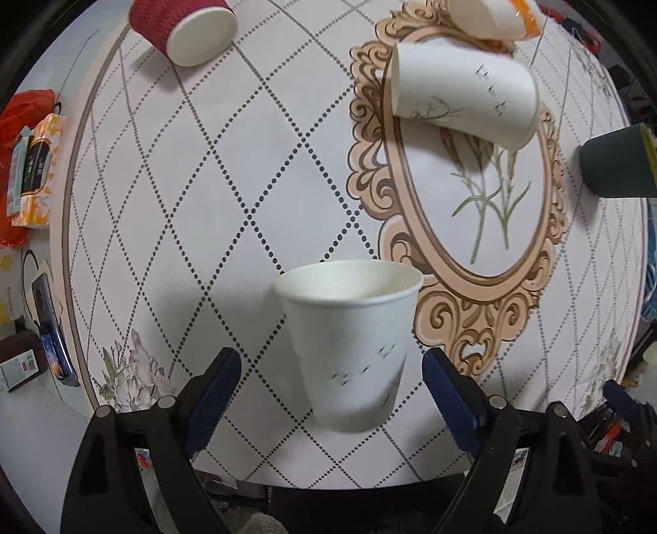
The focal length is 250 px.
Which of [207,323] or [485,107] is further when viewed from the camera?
[207,323]

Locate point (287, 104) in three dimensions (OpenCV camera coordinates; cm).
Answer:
(-3.1, -12.6, 14.8)

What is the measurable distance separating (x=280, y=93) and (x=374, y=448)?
0.997ft

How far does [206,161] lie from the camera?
0.508ft

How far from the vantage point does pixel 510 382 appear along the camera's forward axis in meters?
0.18

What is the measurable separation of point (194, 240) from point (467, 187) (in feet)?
0.67

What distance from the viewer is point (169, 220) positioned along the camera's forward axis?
16.1cm

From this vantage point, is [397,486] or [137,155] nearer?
[137,155]

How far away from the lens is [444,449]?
0.626 ft

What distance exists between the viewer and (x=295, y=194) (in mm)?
159

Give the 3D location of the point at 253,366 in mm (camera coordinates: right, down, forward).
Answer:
(-58, 66, 177)

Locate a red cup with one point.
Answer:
(184, 29)

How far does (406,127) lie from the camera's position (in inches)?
5.94

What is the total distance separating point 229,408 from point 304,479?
0.11 meters

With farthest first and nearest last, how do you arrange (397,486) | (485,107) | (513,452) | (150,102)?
1. (397,486)
2. (150,102)
3. (485,107)
4. (513,452)

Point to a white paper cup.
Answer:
(349,341)

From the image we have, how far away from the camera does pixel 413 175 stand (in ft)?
0.51

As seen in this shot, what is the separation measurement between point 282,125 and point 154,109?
0.13 meters

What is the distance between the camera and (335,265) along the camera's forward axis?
16.5 centimetres
